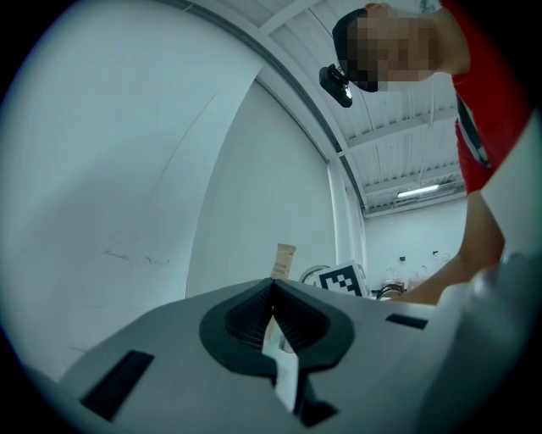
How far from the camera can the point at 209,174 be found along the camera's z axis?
0.277 meters

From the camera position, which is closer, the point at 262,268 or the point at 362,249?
the point at 262,268

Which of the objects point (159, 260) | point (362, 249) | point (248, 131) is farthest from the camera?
point (362, 249)

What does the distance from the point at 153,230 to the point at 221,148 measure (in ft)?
1.496

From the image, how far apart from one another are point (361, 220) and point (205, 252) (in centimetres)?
365.9

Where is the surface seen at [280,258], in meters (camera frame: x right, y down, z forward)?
(0.020, 0.090, 0.269)

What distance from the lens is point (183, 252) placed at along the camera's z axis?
21.1 centimetres

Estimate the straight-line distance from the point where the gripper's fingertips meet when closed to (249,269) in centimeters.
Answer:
44.5

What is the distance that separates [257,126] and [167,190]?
29.38 inches

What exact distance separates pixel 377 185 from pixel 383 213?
6.352 ft

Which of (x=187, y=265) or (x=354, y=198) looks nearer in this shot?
(x=187, y=265)

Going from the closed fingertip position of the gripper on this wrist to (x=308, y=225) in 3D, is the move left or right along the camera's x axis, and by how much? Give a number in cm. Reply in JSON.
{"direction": "right", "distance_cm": 28.7}

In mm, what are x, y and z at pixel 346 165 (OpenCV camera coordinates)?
(1532, -1037, 2280)

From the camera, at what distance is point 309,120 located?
1273 millimetres

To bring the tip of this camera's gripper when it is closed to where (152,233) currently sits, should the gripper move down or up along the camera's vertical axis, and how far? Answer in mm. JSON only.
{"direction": "up", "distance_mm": 24}

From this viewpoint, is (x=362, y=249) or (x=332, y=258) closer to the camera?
(x=332, y=258)

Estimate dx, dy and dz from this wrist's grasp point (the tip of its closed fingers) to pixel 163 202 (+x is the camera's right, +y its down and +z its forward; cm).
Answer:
(-21.1, -8.1, 8.7)

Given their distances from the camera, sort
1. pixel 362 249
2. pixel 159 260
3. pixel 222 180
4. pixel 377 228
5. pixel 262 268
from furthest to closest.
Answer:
pixel 377 228, pixel 362 249, pixel 262 268, pixel 222 180, pixel 159 260

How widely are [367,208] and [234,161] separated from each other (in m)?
4.794

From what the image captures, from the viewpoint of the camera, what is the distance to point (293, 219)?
82.6 centimetres

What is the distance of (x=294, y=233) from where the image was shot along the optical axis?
808 mm

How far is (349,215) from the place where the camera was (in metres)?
1.570

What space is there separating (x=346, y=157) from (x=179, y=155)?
2.402 metres

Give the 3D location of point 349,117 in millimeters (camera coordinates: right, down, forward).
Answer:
(1112, -1420, 1384)

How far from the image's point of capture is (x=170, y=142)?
0.214 metres

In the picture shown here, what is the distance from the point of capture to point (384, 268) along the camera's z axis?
3.501 m

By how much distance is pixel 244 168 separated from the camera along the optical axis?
58.7cm
